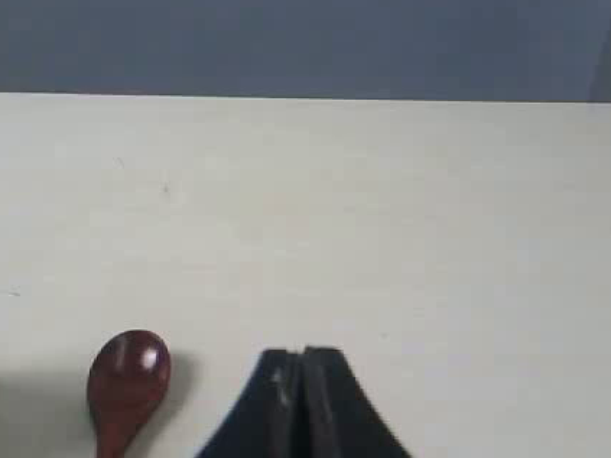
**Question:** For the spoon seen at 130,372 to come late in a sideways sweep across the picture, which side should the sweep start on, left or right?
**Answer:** Right.

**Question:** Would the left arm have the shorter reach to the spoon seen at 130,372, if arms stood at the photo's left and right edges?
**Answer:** Yes.

